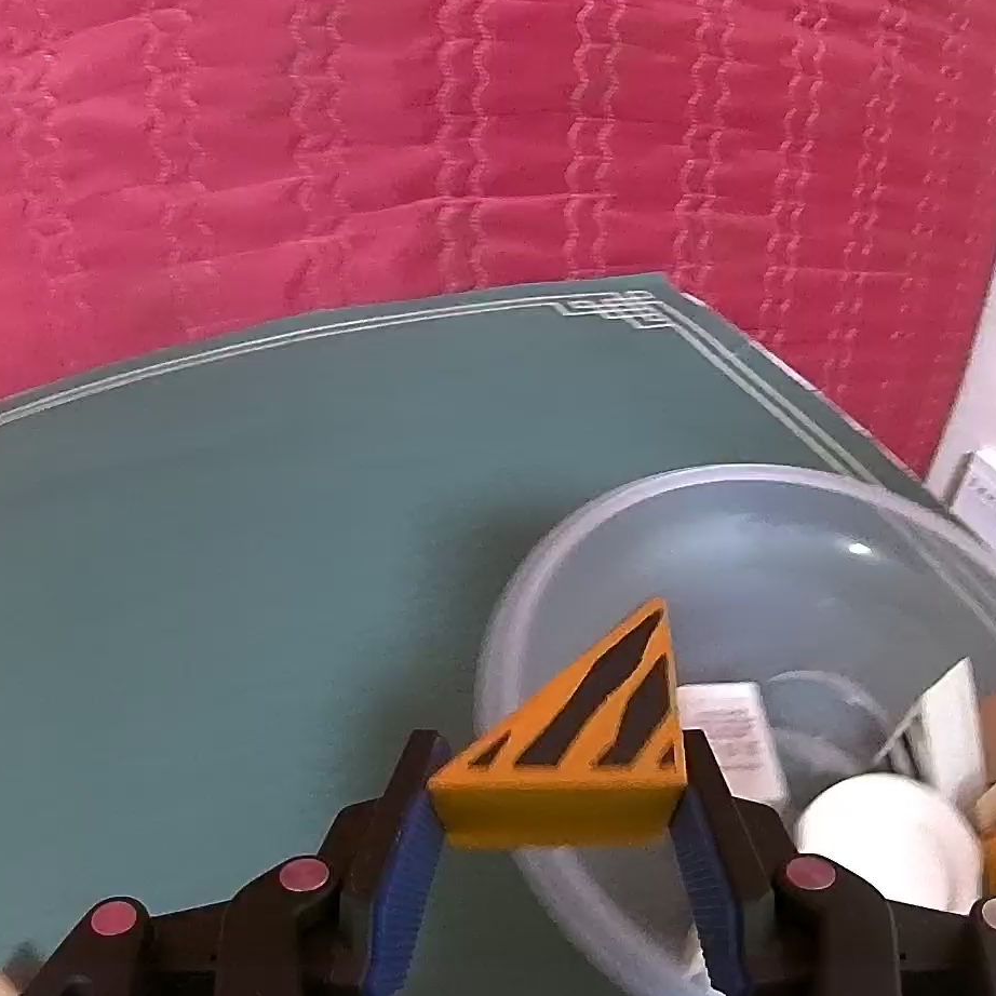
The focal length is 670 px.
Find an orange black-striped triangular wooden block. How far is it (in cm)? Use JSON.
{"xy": [586, 762], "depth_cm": 10.0}
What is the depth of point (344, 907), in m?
0.07
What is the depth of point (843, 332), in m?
0.62
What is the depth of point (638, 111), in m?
0.42
